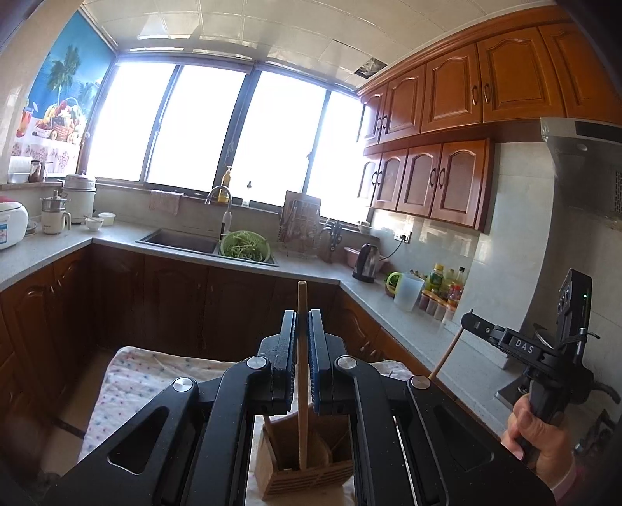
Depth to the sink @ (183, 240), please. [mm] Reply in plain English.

The sink @ (183, 240) is at a depth of 1408 millimetres.

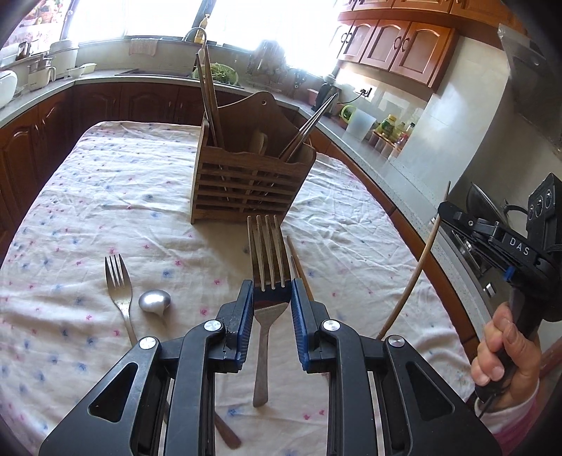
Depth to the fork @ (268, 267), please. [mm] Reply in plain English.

The fork @ (268, 267) is at a depth of 116 millimetres.

